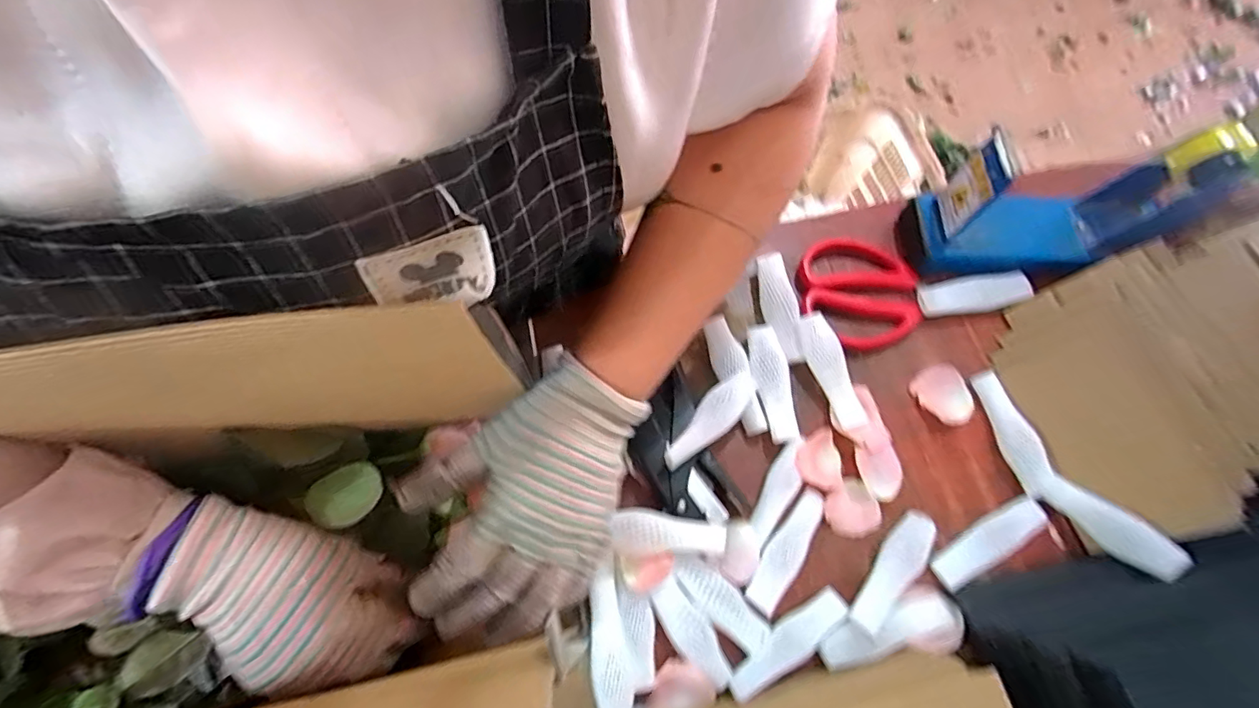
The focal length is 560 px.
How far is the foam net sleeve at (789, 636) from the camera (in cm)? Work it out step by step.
Edges: (836, 591), (739, 701)
Real size ≈ 9.3 cm
Size in the image = √((836 − 739)² + (701 − 591)²) = 147 px
Depth = focal length × real size / size in the image = 560 × 9.3 / 147 = 35.4 cm
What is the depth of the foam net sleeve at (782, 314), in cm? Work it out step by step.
Edges: (764, 254), (796, 363)
Real size ≈ 9.0 cm
Size in the image = √((796 − 764)² + (363 − 254)²) = 114 px
Depth = focal length × real size / size in the image = 560 × 9.0 / 114 = 44.2 cm
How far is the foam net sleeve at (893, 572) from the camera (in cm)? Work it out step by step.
Edges: (928, 516), (859, 626)
Real size ≈ 8.8 cm
Size in the image = √((928 − 859)² + (626 − 516)²) = 130 px
Depth = focal length × real size / size in the image = 560 × 8.8 / 130 = 37.9 cm
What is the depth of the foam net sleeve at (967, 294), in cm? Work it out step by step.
Edges: (917, 300), (1033, 288)
Real size ≈ 9.4 cm
Size in the image = √((1033 − 917)² + (300 − 288)²) = 117 px
Depth = focal length × real size / size in the image = 560 × 9.4 / 117 = 45.0 cm
